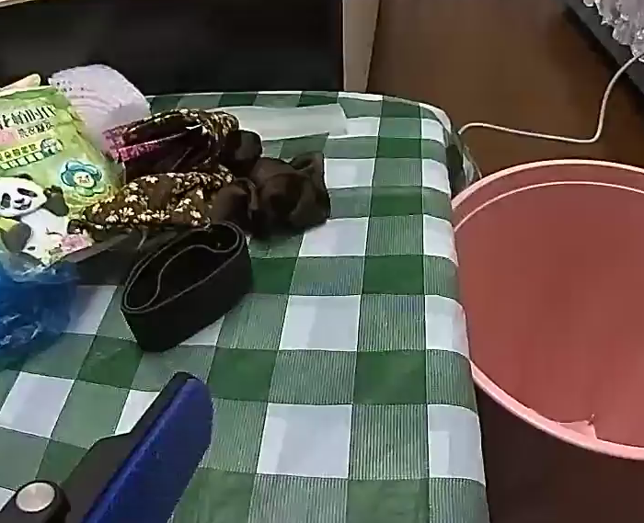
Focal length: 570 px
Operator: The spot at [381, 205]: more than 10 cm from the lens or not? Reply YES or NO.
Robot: YES
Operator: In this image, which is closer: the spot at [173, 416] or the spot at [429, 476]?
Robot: spot at [173, 416]
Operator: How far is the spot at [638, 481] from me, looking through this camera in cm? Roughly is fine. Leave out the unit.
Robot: 23
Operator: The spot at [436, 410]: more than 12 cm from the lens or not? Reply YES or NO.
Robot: YES
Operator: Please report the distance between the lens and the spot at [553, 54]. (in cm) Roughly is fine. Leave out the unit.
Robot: 123
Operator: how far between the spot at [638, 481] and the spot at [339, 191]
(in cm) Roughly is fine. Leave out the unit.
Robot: 22
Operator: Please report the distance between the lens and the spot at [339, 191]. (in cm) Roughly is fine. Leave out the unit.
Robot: 31
